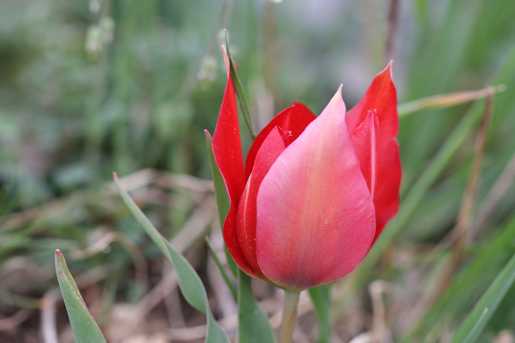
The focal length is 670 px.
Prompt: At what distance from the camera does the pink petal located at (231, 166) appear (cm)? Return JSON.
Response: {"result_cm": 16.1}

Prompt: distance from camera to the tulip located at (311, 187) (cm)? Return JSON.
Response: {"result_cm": 14.7}

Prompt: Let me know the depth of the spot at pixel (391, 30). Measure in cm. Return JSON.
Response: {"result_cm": 24.9}

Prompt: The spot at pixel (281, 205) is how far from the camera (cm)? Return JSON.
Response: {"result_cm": 14.9}

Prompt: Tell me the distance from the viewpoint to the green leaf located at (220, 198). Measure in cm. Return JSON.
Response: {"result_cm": 16.9}

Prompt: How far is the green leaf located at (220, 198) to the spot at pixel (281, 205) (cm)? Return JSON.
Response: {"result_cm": 2.5}

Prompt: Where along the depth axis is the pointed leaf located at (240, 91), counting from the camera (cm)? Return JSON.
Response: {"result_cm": 16.7}

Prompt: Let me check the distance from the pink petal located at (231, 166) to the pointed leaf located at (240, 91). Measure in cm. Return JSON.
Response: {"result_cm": 2.0}

